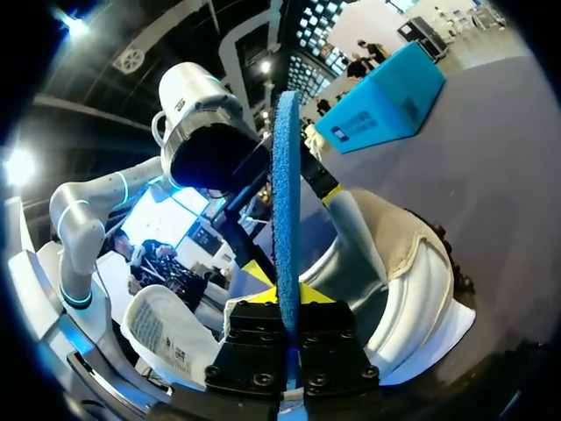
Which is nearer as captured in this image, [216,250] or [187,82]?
[187,82]

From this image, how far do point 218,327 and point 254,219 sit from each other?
175.7 centimetres

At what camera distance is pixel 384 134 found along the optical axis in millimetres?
352

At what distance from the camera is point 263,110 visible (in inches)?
252.87

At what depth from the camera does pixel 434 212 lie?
15.7 cm

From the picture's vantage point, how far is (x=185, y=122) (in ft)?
0.372

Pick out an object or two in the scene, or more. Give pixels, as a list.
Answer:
- insole (287, 174)
- shoe (403, 254)

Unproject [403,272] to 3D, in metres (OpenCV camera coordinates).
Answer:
(0.044, 0.023, 0.062)

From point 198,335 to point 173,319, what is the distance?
0.025 m

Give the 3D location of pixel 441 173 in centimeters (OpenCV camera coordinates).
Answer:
(18.9, -5.4, 17.4)

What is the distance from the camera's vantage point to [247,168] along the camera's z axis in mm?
170

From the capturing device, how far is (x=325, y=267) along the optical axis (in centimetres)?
12.1

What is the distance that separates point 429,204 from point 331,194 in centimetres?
12.7

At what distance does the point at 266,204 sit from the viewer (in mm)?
2671

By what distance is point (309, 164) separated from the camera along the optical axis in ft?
0.508

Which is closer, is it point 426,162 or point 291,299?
point 291,299

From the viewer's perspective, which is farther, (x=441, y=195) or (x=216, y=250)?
(x=216, y=250)

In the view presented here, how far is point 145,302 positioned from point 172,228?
1874 millimetres
